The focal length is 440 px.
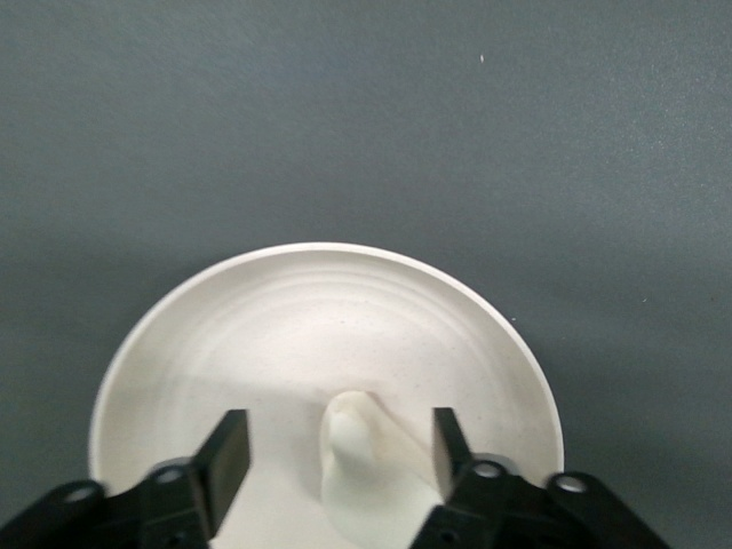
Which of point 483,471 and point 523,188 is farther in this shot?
point 523,188

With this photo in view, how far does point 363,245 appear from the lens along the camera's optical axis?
0.194 metres

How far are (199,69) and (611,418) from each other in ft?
0.797

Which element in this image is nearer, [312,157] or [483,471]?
[483,471]

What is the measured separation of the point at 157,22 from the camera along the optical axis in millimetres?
179

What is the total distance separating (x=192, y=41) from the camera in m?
0.180

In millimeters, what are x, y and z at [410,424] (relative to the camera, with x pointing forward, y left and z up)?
(202, -18, -66)

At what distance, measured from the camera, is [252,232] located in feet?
0.638

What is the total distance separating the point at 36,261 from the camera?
0.198 m

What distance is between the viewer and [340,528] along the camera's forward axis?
0.202m

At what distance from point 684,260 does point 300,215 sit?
171mm

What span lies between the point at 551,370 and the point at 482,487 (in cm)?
11.6

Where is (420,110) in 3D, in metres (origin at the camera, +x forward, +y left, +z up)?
(0.184, -0.021, 0.070)

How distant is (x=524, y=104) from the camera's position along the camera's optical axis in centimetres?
18.4

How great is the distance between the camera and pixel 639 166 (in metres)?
0.188

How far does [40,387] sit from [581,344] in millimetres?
256

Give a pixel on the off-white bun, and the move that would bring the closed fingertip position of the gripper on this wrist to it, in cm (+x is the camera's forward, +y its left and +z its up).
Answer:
[366,463], offset (2.7, -0.9, -1.8)

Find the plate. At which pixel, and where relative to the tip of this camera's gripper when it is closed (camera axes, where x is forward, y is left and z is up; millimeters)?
(287, 310), offset (29, 25, 49)
